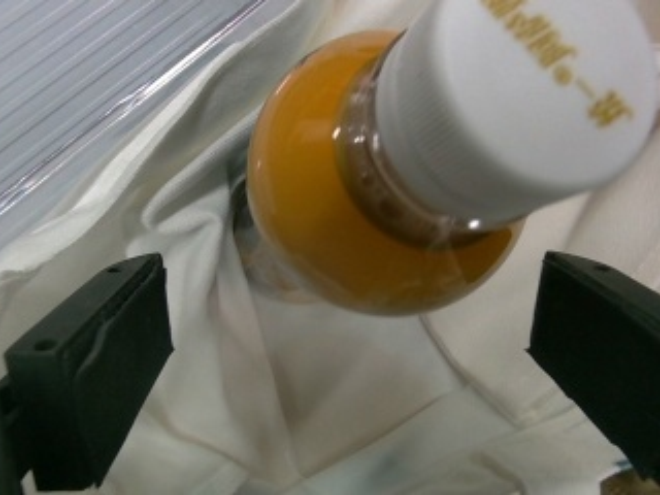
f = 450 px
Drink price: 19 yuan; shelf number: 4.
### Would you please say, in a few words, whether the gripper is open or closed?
The gripper is open.

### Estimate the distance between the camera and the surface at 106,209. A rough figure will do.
Approx. 11 centimeters.

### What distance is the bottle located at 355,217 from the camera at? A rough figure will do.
Approx. 8 centimeters.

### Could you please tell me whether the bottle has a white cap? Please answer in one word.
Yes

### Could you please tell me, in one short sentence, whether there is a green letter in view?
No, there is no green letter in view.

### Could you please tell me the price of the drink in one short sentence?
The drink costs 19 yuan.

